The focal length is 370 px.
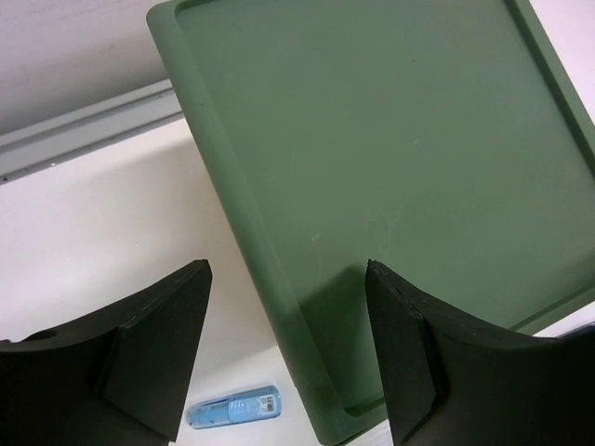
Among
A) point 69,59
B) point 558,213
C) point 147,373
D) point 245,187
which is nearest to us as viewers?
point 147,373

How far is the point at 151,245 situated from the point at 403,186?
0.899ft

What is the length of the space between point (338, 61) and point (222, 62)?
0.172ft

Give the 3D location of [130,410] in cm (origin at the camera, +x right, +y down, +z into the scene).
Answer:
(-3.9, 4.3, 8.3)

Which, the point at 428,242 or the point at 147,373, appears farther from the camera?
the point at 428,242

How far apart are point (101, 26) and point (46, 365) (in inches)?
14.35

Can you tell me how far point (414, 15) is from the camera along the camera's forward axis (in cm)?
17.5

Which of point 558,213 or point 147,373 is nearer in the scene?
point 147,373

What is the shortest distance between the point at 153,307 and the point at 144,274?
27.9 cm

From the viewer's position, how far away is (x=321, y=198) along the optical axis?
0.156 metres

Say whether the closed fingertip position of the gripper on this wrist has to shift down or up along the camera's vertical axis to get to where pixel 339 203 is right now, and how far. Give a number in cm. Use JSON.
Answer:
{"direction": "up", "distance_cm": 2.7}

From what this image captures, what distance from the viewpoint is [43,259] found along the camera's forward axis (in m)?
0.340

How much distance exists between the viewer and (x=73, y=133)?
37.3 cm

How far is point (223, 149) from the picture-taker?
15.1cm

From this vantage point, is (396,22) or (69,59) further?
(69,59)

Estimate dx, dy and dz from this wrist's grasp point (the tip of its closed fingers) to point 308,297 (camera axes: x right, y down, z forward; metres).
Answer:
(0.010, 0.012, 0.000)

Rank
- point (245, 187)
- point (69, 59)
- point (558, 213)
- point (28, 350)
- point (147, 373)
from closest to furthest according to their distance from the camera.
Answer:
point (28, 350) < point (147, 373) < point (245, 187) < point (558, 213) < point (69, 59)

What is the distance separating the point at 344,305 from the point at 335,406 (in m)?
0.039

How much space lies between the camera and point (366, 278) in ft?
0.487

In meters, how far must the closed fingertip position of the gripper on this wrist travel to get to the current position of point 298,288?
0.010

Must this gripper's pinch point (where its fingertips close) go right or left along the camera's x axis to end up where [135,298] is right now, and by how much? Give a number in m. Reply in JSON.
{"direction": "left", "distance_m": 0.040}

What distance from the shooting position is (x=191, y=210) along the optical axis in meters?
0.365

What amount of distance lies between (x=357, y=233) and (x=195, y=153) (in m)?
0.266

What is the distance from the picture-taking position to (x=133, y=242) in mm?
352

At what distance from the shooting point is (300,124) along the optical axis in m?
0.159

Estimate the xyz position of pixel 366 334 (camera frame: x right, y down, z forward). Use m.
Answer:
(0.027, 0.046, 0.151)

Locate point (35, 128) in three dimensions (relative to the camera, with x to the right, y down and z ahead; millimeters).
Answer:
(-273, -97, 371)
